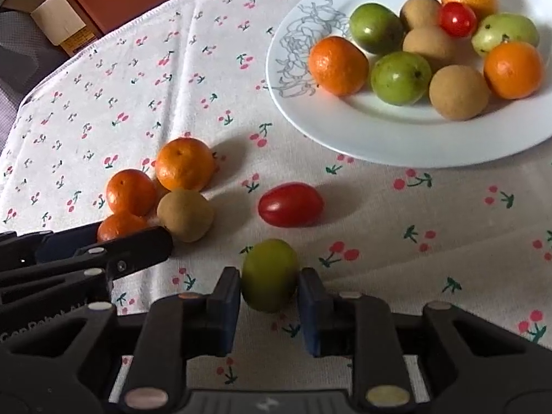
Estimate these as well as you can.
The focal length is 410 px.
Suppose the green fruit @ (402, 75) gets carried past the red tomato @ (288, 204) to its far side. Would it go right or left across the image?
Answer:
left
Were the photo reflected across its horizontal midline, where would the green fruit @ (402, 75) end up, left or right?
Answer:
right
